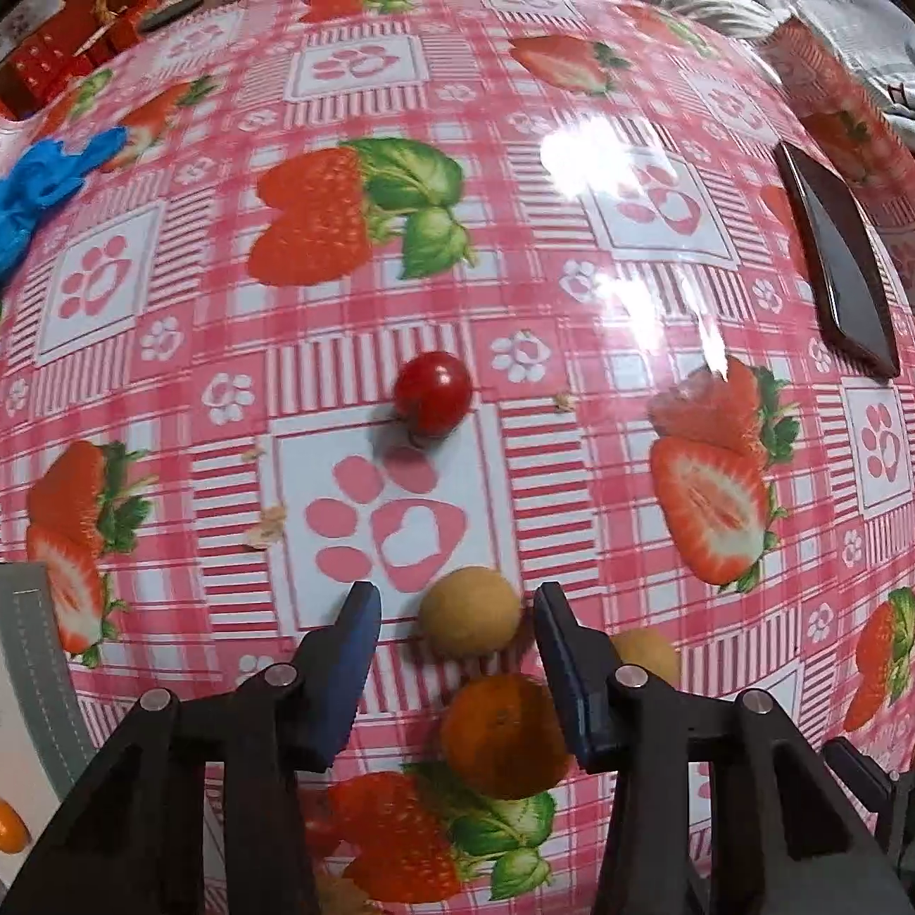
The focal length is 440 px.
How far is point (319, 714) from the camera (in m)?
0.068
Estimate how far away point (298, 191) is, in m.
0.139
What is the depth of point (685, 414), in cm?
14.0
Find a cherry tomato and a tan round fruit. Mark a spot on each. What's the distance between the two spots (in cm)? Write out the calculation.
Cherry tomato: pixel (433, 394), depth ≈ 11.5 cm
Tan round fruit: pixel (470, 613), depth ≈ 10.7 cm
Gap across the image ≈ 5.8 cm
Depth gap = 11.5 - 10.7 = 0.8 cm
Total distance = sqrt(gap across the image^2 + depth gap^2) = sqrt(5.8^2 + 0.8^2) = 5.9 cm
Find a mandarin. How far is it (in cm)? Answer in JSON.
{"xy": [502, 736], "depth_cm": 9.7}
